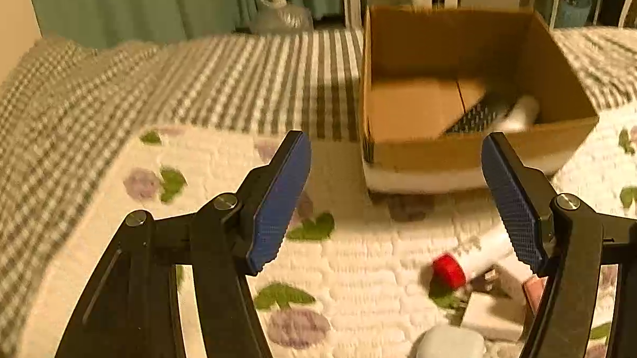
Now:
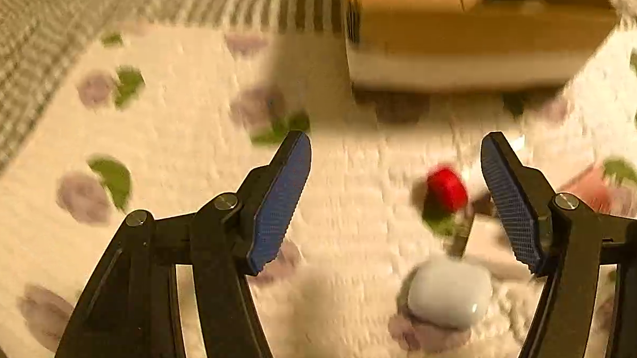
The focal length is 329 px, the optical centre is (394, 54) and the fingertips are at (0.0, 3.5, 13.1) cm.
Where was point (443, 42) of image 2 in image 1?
[441, 162]
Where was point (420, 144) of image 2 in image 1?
[427, 236]
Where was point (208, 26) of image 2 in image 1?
[238, 132]
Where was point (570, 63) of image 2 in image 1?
[558, 158]
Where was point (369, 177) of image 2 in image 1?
[384, 264]
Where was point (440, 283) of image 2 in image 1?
[442, 344]
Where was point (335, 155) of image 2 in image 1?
[355, 247]
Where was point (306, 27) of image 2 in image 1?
[326, 135]
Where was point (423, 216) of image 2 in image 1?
[429, 294]
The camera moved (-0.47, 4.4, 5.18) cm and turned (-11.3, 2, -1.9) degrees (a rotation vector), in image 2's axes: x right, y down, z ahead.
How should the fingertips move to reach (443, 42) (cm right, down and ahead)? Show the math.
Same point in image 1: (441, 162)
Lens distortion: too large to triangulate
Depth ~ 21.7 cm
Right of the camera = (x - centre x) * depth / focal length = (443 - 394) * 21.7 / 329 = 3.2 cm
Down from the camera = (y - centre y) * depth / focal length = (42 - 54) * 21.7 / 329 = -0.8 cm
Offset = (right, down, depth) - fingertips = (3.2, -0.8, 21.7) - (0.0, 3.5, 13.1) = (3.2, -4.3, 8.6) cm
Between the fingers? no
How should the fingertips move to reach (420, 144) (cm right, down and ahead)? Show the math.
Same point in image 1: (427, 236)
Lens distortion: too large to triangulate
Depth ~ 25.6 cm
Right of the camera ~ 2.1 cm
Down from the camera ~ 7.2 cm
Offset = (right, down, depth) - fingertips = (2.1, 7.2, 25.6) - (0.0, 3.5, 13.1) = (2.1, 3.7, 12.5) cm
Between the fingers? no
